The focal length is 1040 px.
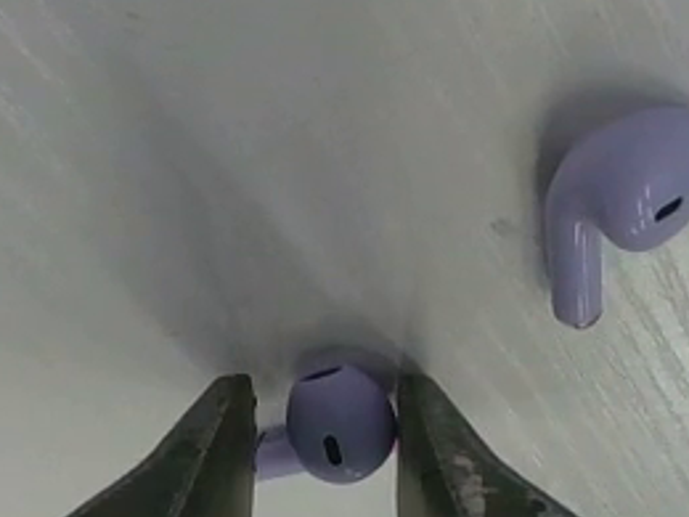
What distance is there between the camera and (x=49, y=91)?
0.118 meters

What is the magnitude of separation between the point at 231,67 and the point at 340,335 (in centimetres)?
4.4

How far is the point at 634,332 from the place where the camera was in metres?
0.136

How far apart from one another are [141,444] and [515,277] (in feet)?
0.227

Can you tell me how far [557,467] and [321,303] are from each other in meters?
0.049

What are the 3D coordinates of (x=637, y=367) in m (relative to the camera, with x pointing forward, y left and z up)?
(0.141, -0.040, -0.015)

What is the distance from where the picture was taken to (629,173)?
0.350 ft

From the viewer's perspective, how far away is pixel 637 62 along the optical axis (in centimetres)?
10.8

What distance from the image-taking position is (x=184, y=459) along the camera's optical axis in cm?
10.6

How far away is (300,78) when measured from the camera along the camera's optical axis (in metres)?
0.114

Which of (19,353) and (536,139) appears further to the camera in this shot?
(19,353)

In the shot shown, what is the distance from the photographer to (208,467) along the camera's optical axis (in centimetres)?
10.4

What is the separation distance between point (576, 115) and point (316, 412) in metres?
0.056

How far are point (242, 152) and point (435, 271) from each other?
2.9 cm

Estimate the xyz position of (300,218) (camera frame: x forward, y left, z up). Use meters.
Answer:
(0.128, 0.005, 0.005)

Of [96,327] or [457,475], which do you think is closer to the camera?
[457,475]

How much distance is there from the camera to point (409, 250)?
130mm

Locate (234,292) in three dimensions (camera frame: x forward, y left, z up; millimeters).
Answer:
(139, 15, -5)

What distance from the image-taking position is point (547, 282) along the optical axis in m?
0.131

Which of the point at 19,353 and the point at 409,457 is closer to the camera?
the point at 409,457
